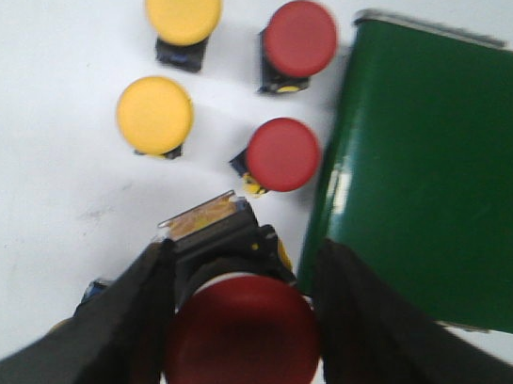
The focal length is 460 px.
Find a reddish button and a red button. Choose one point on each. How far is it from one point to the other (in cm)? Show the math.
Reddish button: pixel (243, 344), depth ≈ 10.9 cm
Red button: pixel (299, 34), depth ≈ 23.4 cm
Gap across the image ≈ 11.3 cm
Depth gap = 23.4 − 10.9 = 12.5 cm
Straight-line distance = √(gap across the image² + depth gap²) = √(11.3² + 12.5²) = 16.9 cm
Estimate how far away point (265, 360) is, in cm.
11.0
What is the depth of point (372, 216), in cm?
24.7
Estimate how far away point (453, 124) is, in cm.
25.0
